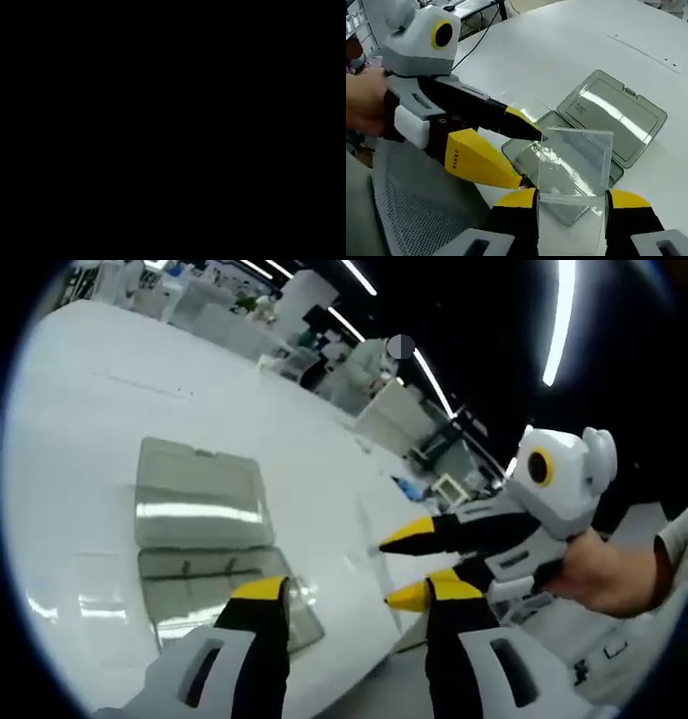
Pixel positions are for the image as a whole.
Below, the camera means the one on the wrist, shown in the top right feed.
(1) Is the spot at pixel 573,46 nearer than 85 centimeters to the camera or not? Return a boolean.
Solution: True
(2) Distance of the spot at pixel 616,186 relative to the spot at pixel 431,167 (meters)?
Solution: 0.326 meters.
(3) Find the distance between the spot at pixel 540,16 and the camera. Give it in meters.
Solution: 0.702 meters.
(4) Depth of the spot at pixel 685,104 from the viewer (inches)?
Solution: 10.7 inches.
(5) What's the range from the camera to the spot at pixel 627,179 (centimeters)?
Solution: 24.3 centimeters.
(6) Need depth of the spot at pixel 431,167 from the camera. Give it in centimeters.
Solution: 30.0 centimeters.
